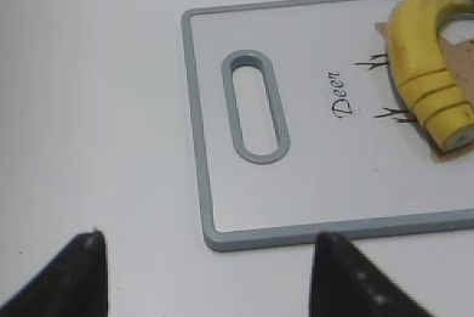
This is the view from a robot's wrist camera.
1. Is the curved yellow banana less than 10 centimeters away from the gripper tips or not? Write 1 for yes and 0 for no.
0
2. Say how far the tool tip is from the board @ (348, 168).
Roughly 30.5 centimeters
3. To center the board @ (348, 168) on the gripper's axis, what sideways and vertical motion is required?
Right: 10.0 centimeters / down: 10.3 centimeters
